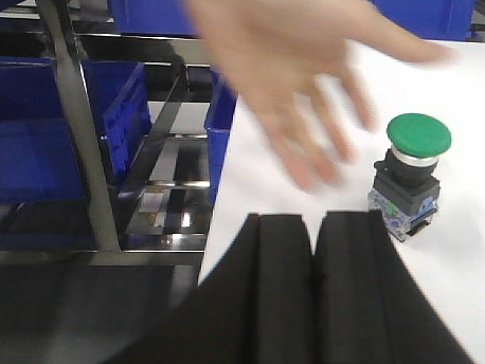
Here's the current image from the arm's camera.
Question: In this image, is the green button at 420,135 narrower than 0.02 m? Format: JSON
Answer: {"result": false}

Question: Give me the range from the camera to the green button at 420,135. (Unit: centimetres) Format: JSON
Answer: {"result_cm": 30}

